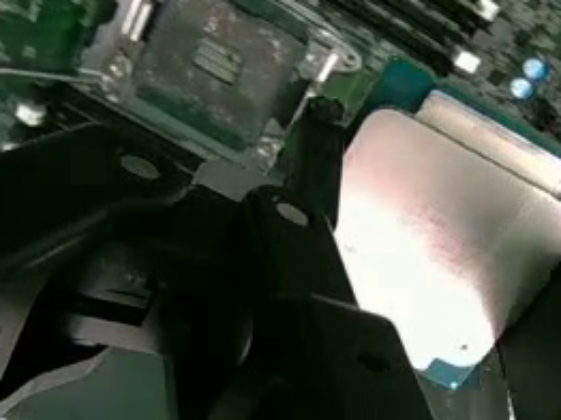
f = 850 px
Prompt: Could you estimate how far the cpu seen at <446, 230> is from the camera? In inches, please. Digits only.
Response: 5.6

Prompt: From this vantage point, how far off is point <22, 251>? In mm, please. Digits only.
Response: 86

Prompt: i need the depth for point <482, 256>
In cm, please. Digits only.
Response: 14.5

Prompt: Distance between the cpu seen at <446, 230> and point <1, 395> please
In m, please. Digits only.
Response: 0.077

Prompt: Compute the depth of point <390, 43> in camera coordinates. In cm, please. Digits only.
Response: 34.9

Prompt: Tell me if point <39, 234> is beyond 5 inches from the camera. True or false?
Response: False.

